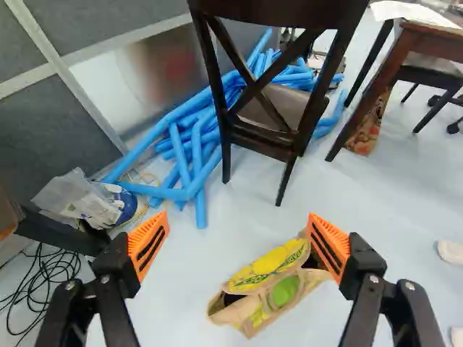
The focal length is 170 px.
> What is the longest measurement of the bag located at x=269, y=285?
(1) 56.4 cm
(2) 34.1 cm
(3) 93.2 cm
(4) 154.1 cm
2
